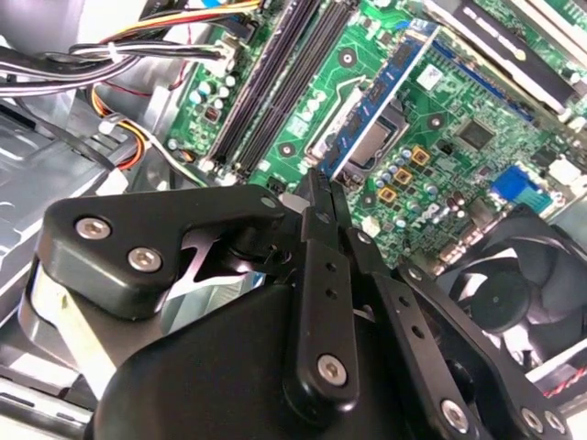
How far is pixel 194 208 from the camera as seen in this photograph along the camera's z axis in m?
0.10

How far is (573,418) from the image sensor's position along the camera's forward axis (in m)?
0.16

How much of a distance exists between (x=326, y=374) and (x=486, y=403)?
52 mm

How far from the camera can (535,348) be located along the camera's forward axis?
0.19m

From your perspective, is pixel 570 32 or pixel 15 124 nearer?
pixel 570 32

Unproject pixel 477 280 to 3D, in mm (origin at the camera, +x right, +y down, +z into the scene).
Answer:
(121, 42, 235)

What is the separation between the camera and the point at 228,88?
24.0 cm

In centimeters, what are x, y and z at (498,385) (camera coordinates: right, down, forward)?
(5.1, 4.1, 8.8)

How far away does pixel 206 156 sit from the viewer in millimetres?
258

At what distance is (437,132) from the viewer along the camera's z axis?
0.833 feet

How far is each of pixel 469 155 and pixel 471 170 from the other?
13mm

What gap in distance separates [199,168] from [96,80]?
0.10m

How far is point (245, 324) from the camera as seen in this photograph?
0.07m

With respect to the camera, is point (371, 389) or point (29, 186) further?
point (29, 186)

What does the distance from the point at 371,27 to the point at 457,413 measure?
0.22m

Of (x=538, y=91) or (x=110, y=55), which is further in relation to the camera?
(x=110, y=55)

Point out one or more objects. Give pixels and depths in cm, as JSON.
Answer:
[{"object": "black fan", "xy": [514, 293], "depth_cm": 19.6}]

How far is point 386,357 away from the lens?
0.275 feet
